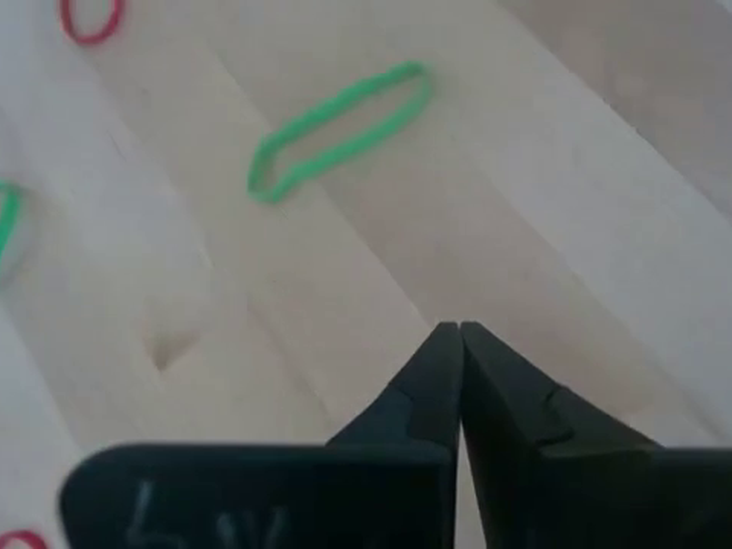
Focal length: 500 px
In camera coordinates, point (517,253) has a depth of 16.1 centimetres.
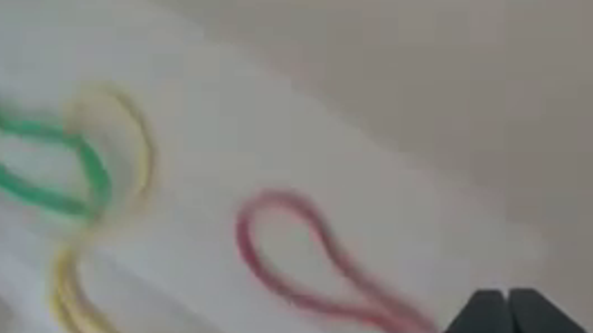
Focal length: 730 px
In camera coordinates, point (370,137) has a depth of 21.3 centimetres.
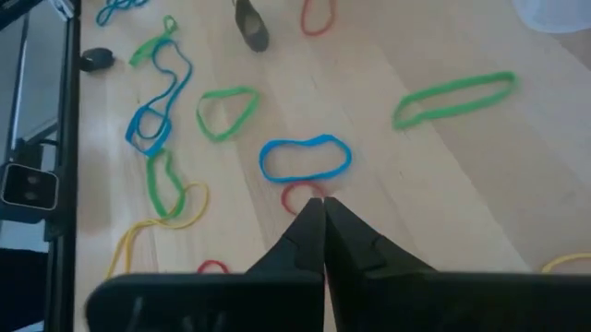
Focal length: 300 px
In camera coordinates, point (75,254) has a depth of 27.7 centimetres.
